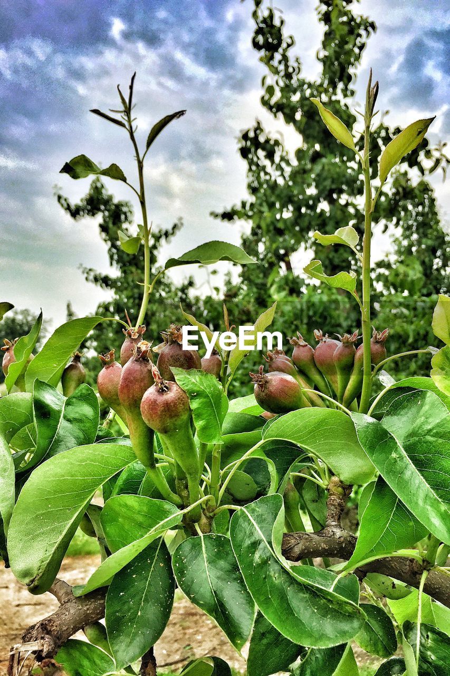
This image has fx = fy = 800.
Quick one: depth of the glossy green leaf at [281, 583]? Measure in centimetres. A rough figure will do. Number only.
30
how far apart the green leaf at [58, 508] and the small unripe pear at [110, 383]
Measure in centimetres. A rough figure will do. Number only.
6
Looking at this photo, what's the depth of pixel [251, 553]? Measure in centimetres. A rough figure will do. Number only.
31
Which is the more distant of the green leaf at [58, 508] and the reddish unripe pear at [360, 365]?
reddish unripe pear
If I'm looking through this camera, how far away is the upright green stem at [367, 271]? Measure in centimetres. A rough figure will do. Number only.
37
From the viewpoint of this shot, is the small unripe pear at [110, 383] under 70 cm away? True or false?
True.
